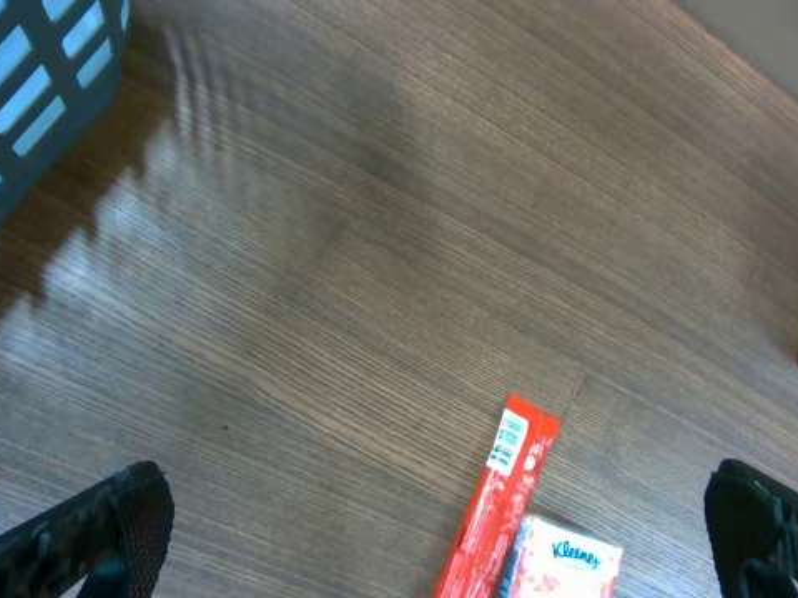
Say whether the arm needs to shift left or right to align with the red stick packet at pixel (527, 432).
Right.
if the hand moves 7 cm straight ahead, does it still fall short of the red stick packet at pixel (527, 432)
(Y/N)
Y.
